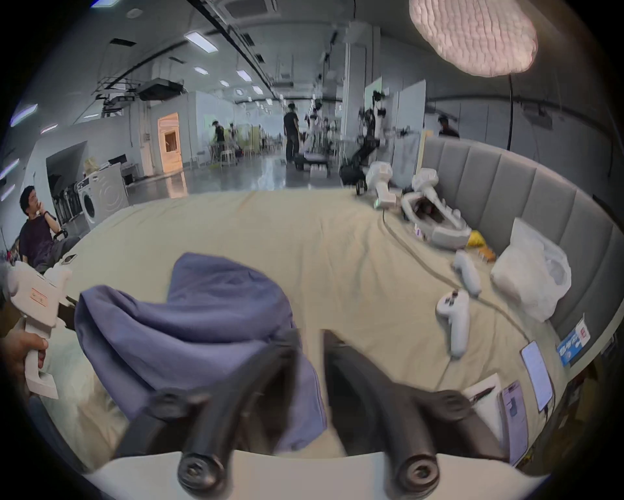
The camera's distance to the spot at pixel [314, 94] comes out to 5.10 metres.
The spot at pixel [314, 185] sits 2.82 metres from the camera.
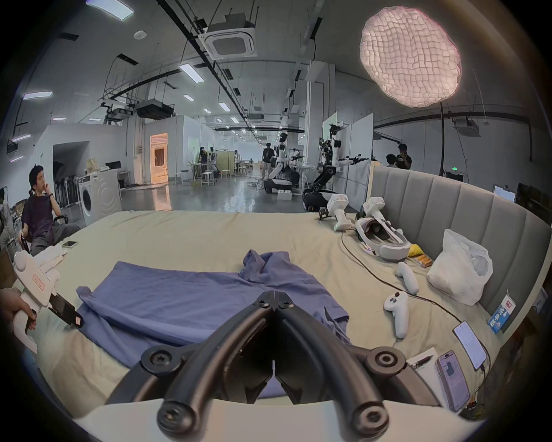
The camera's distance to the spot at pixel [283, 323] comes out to 0.08 metres.
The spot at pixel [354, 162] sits 2.28 metres from the camera.
